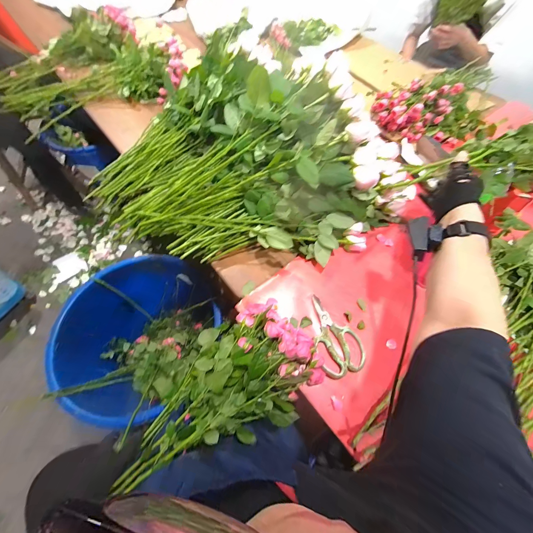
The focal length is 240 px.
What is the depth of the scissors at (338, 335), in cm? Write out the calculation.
Opposite edges: (314, 295), (333, 379)
Physical size parallel to the image plane ≈ 17.1 cm
Size in pixels = √((333 - 314)² + (379 - 295)²) = 86 px
Depth = focal length × physical size / size in pixels = 240 × 17.1 / 86 = 47.7 cm
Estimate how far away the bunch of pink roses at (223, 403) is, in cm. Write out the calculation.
Opposite edges: (110, 494), (312, 339)
Physical size parallel to the image plane ≈ 47.6 cm
Size in pixels = √((312 - 110)² + (494 - 339)²) = 255 px
Depth = focal length × physical size / size in pixels = 240 × 47.6 / 255 = 44.8 cm
